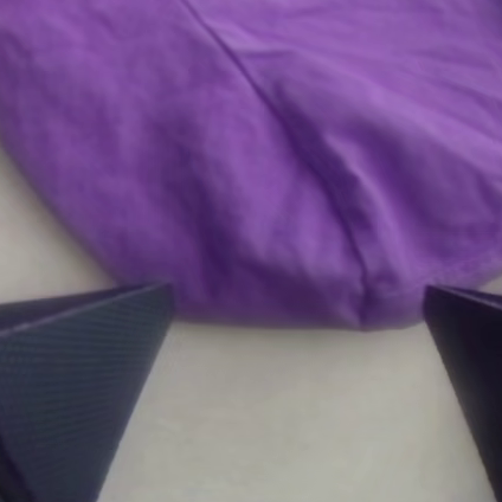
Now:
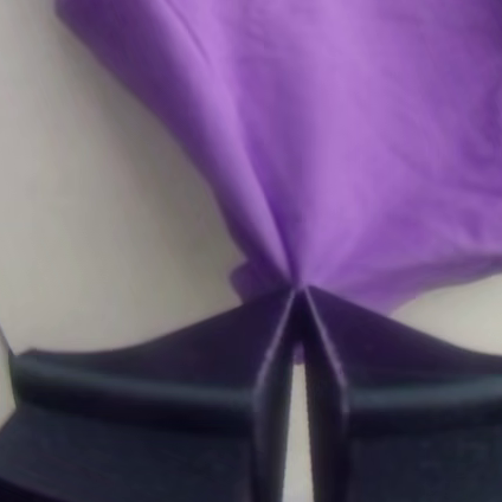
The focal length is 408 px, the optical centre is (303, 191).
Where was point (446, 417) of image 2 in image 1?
on the gripper
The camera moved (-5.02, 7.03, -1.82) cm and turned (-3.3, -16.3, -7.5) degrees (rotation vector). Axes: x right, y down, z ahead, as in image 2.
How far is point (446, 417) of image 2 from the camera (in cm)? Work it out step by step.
Same point in image 1: it moves with the camera, so can't triangulate
Depth ≈ 3.6 cm
